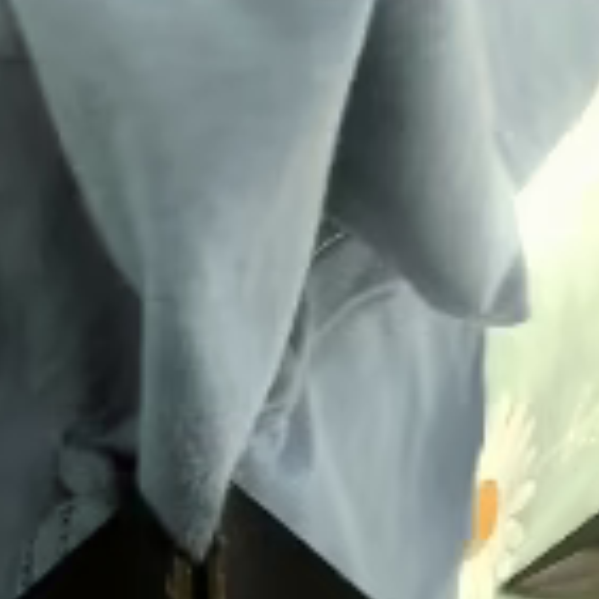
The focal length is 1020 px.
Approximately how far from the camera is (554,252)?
0.488 meters

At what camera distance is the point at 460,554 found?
17.92 inches

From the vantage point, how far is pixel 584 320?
1.762ft

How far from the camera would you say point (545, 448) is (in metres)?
0.527

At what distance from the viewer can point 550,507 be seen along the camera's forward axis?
1.801ft

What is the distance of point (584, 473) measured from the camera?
22.94 inches

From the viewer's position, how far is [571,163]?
48.4 centimetres

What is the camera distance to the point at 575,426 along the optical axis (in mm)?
557
